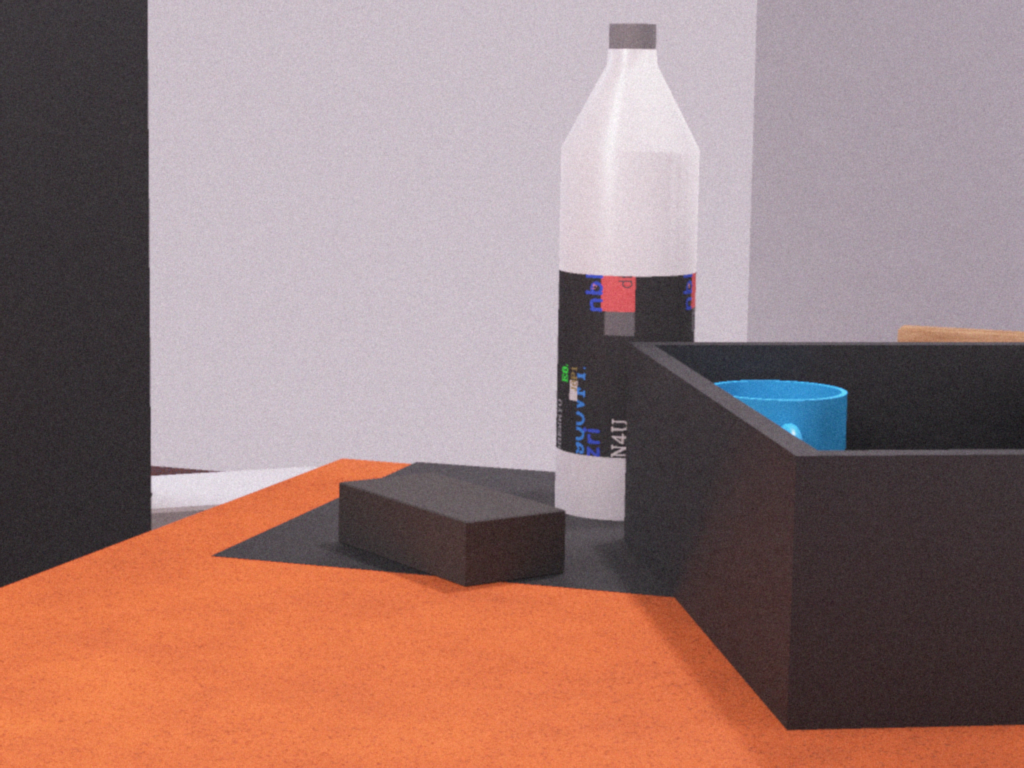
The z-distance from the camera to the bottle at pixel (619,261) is 1.4 m.
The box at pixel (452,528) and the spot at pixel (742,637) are 0.2 m apart.
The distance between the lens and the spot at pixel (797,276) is 6.2 m.
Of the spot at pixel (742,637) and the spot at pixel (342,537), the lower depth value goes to the spot at pixel (742,637).
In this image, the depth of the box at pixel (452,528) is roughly 1.2 m.
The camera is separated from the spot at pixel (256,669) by 1.0 m.
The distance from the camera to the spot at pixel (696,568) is 1.1 m.
